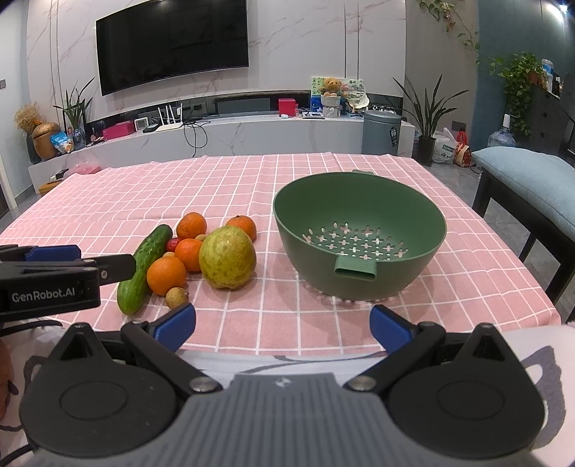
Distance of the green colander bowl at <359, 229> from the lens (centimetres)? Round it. 38 centimetres.
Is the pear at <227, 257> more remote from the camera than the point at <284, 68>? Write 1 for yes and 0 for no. 0
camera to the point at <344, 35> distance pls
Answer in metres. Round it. 1.56 metres.
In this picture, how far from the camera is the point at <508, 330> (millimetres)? 216 millimetres.
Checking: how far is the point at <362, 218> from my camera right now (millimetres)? 380 millimetres.
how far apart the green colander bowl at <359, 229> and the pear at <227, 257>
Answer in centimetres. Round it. 20 centimetres.
